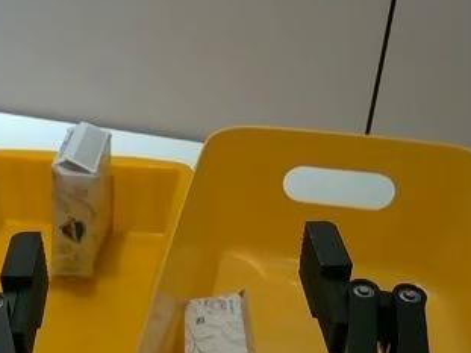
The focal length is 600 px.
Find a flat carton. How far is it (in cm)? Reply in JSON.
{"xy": [217, 332], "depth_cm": 34.5}
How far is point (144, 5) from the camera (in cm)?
61.5
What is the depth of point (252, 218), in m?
0.483
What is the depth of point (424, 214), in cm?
44.8
